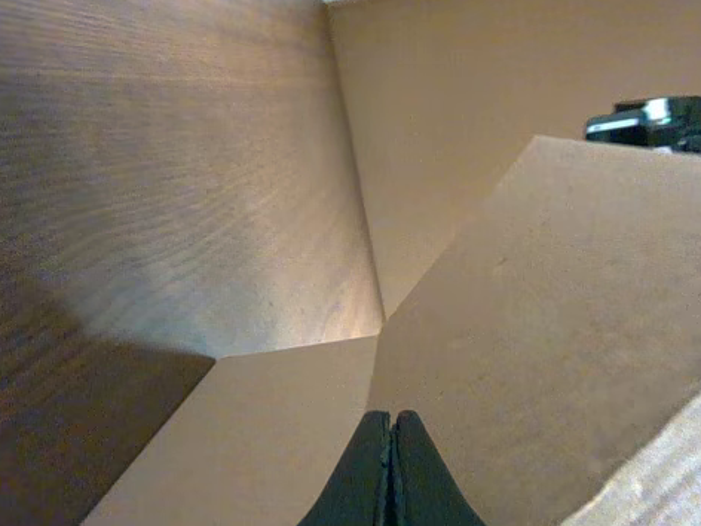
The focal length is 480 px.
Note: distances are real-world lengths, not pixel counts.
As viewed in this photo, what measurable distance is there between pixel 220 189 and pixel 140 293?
0.12 m

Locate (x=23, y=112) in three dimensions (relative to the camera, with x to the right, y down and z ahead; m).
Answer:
(-0.116, -0.054, 0.184)

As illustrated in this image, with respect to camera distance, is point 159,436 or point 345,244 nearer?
point 159,436

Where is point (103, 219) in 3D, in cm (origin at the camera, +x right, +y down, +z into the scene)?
(-10.4, -1.9, 21.5)

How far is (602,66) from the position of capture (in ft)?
2.85

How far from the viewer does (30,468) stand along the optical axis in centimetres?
16.4

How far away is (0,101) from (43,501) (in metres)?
0.13

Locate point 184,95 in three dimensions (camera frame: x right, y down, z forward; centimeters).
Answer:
(-9.9, -10.1, 30.1)

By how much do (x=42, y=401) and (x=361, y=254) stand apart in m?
0.67

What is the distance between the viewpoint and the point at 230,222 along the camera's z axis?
0.34m

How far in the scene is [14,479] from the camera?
0.16 meters

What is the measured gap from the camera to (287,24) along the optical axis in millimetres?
560

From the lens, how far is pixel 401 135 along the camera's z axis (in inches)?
38.00

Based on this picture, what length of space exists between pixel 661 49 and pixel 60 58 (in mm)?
996

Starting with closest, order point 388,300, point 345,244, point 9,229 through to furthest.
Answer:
point 9,229
point 345,244
point 388,300

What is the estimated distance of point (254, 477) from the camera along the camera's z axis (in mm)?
178

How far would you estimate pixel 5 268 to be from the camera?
16.7 centimetres

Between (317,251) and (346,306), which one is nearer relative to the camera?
(317,251)

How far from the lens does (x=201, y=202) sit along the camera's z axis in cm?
30.1

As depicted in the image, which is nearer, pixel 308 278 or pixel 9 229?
pixel 9 229

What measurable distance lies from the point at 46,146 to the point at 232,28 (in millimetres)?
247

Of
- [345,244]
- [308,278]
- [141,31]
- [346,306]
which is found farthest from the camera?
[345,244]

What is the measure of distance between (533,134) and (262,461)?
2.959 feet
